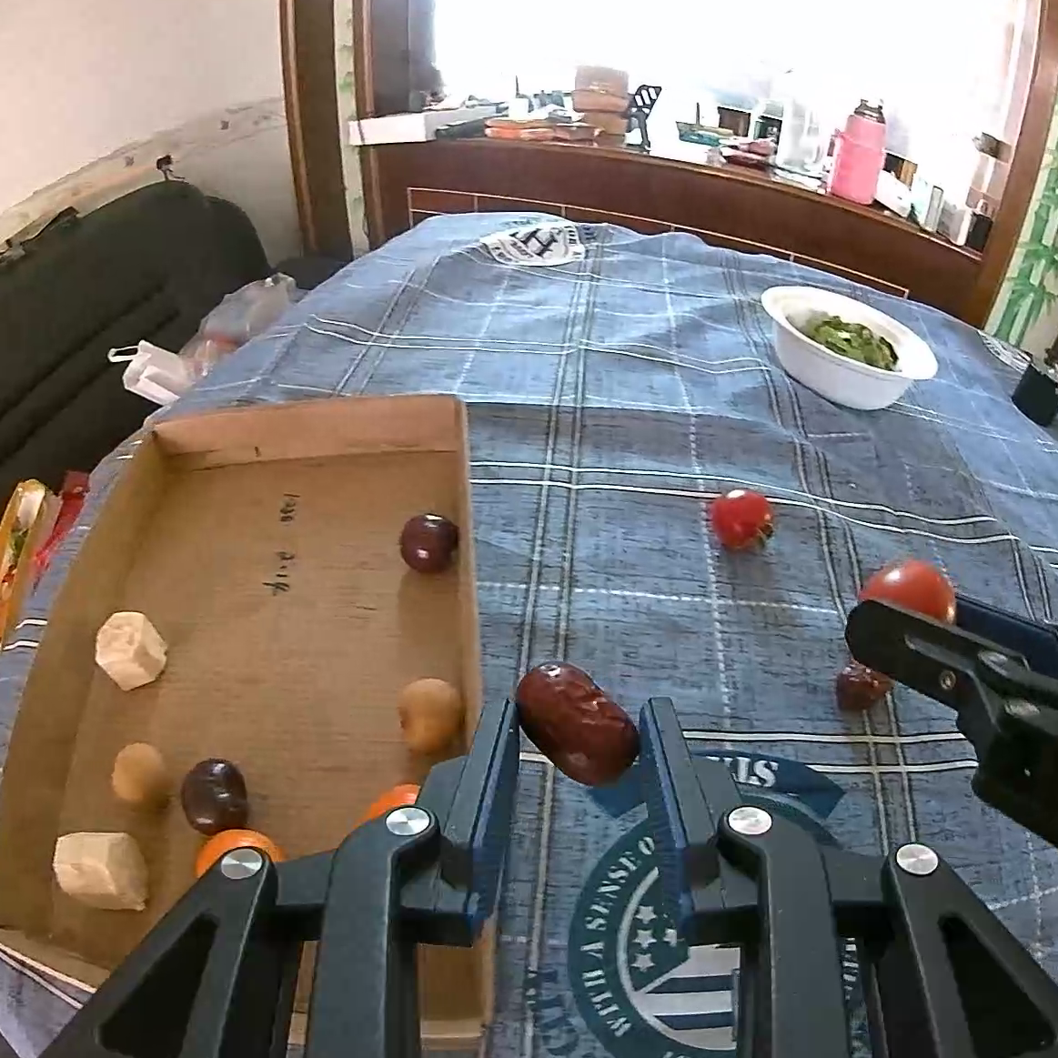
Next: the cardboard tray or the pink bottle, which is closer to the camera? Tell me briefly.

That would be the cardboard tray.

From this photo, how wide is the dark red date? Tell me briefly.

It's about 1.9 cm across.

depth from camera for the tomato
Tell me briefly.

Estimated at 13.9 cm.

